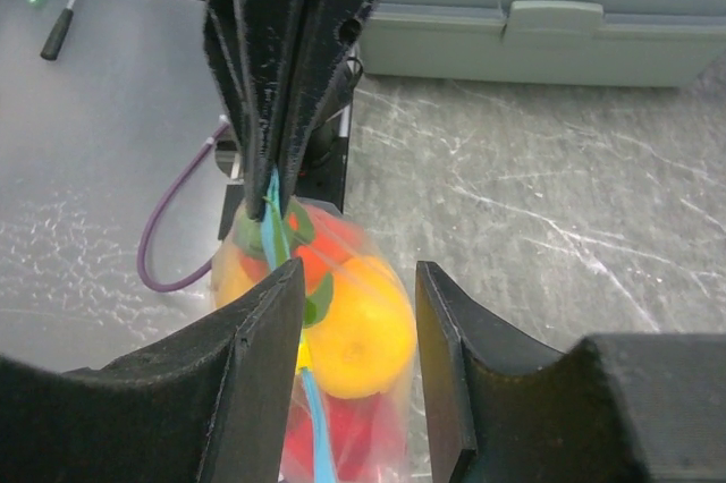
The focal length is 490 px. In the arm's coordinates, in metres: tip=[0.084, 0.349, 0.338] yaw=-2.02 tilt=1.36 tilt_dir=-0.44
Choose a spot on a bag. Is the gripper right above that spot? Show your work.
Bag: pixel (359, 337)
Spot straight below the gripper: (372, 362)
Gap right in the picture ≈ -0.007 m
Gap up in the picture ≈ 0.012 m
Picture right, in the arm's axes = (cos(yaw), sin(yaw)) = (cos(-2.02), sin(-2.02)) = (-0.434, -0.901)
Picture up, in the arm's axes = (-sin(yaw), cos(yaw)) = (0.901, -0.434)
Move = gap right × picture right + gap up × picture up = -0.007 × (-0.434, -0.901) + 0.012 × (0.901, -0.434) = (0.014, 0.001) m
Target = tip + move = (0.084, 0.349) + (0.014, 0.001) = (0.098, 0.350) m
Length of the move = √(0.014² + 0.001²) = 0.014 m
Lined up (within 0.02 m)? 0.014 < 0.02, so yes
